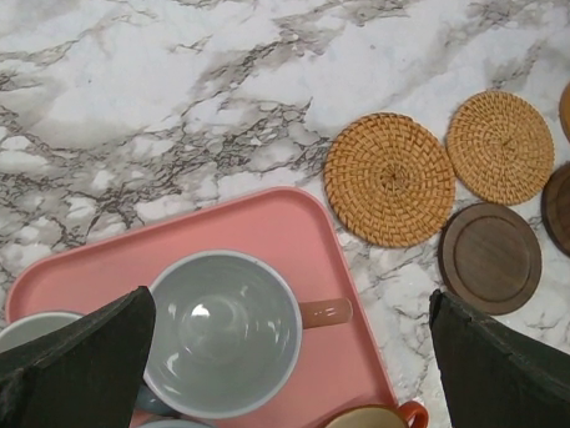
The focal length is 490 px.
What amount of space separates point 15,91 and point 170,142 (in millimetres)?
110

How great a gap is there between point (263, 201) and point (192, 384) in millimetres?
150

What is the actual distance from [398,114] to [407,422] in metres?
0.23

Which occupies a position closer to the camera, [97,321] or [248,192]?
[97,321]

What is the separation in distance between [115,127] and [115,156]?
0.02m

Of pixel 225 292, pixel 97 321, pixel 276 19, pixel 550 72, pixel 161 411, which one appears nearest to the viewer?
pixel 97 321

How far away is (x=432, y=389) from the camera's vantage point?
1.155ft

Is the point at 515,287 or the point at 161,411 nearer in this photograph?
the point at 161,411

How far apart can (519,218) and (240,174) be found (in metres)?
0.23

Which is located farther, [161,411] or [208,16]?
[208,16]

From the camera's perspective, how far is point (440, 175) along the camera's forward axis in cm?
38.5

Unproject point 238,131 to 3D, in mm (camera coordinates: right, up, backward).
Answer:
(-34, 61, -372)

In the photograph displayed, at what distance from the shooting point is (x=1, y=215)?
33.3cm

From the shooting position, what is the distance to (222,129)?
37.1 centimetres

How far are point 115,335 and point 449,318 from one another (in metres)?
0.09

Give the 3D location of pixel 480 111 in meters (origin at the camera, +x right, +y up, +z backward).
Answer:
(0.164, 0.085, -0.404)

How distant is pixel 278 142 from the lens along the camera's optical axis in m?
0.38

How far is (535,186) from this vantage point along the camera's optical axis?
397 millimetres

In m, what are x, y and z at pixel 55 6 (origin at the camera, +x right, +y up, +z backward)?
(-0.166, 0.150, -0.371)

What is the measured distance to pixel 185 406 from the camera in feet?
0.74

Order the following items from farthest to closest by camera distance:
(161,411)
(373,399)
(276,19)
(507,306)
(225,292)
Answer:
(276,19) > (507,306) > (373,399) > (225,292) > (161,411)

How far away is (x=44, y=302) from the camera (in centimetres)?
32.1

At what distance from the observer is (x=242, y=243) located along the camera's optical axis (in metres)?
0.35
